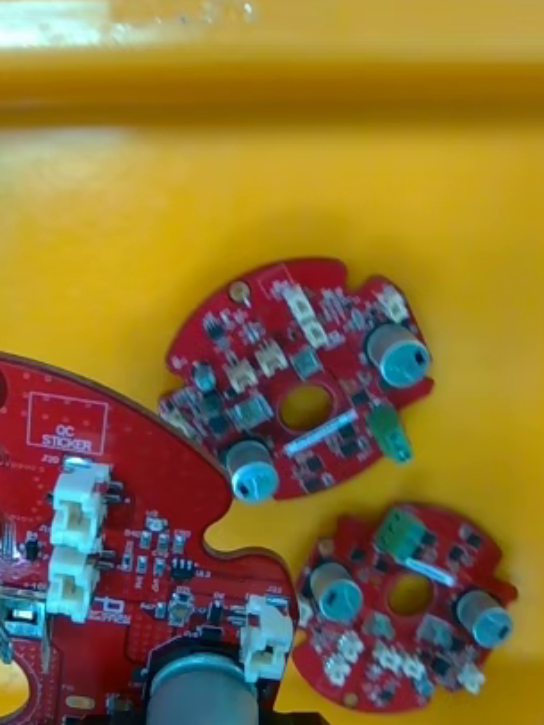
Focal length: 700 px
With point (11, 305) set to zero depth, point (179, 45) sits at -73 mm.
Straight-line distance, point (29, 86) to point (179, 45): 41 mm.
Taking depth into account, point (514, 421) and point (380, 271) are 78 mm apart.
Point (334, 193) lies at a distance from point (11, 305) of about 112 mm.
